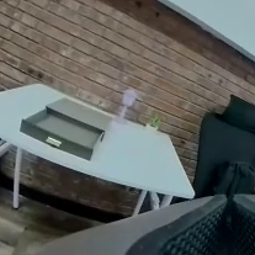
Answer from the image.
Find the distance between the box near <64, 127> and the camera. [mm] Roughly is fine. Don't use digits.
Seven hundred ten millimetres.
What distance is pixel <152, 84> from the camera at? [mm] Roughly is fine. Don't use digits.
One thousand seventy-two millimetres.
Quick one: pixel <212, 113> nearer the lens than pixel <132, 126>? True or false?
True.
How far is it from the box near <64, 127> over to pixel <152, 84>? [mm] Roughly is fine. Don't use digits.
Five hundred fifty-nine millimetres.
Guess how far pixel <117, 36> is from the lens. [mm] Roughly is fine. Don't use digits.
One thousand ten millimetres.
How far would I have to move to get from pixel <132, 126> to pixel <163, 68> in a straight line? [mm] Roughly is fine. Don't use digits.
Three hundred sixty-eight millimetres.
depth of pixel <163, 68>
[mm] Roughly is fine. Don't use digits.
One thousand forty millimetres.
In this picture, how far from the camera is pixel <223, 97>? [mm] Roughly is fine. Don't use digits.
One thousand sixty-two millimetres.
